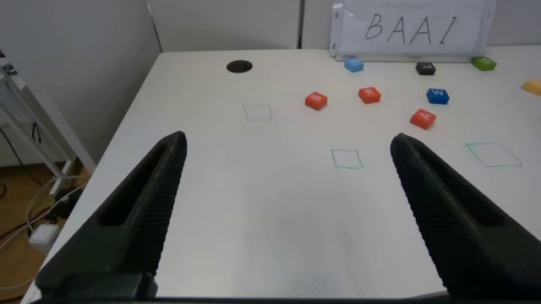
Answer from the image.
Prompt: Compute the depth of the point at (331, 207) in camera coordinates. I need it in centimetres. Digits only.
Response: 35.7

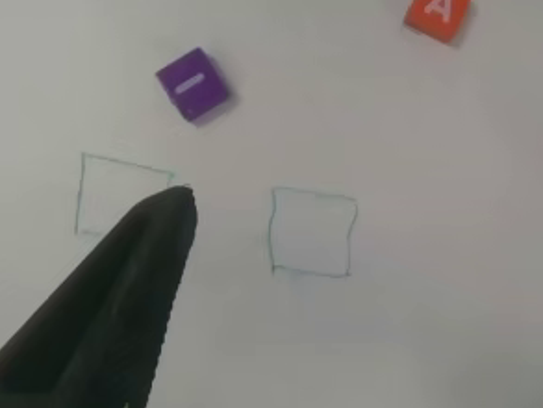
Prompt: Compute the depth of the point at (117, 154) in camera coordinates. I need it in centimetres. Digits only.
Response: 36.8

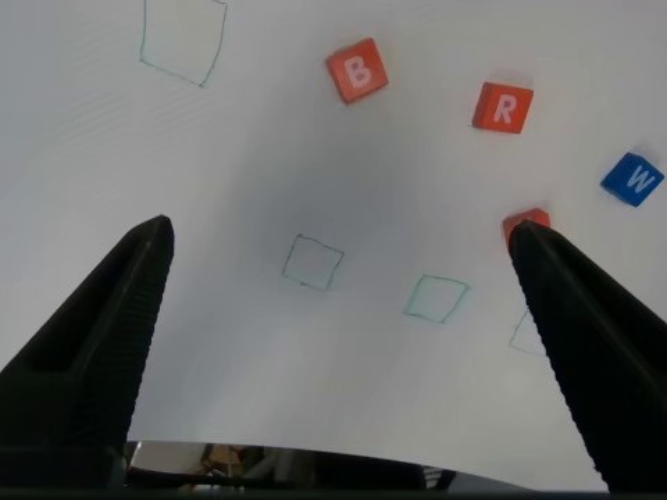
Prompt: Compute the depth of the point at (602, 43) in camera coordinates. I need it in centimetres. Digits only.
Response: 31.5

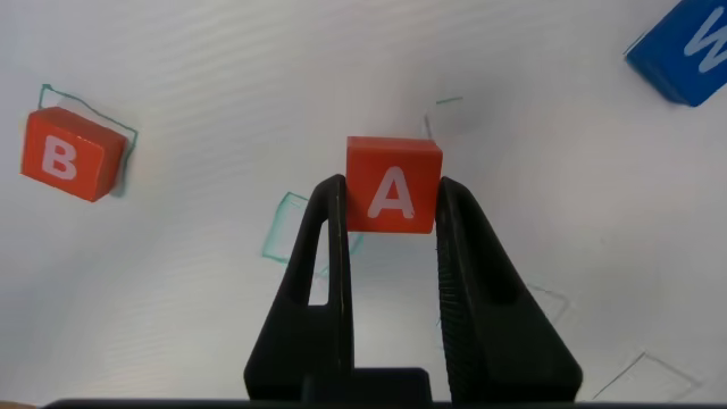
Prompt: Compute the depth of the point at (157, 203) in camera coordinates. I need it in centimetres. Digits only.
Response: 17.6

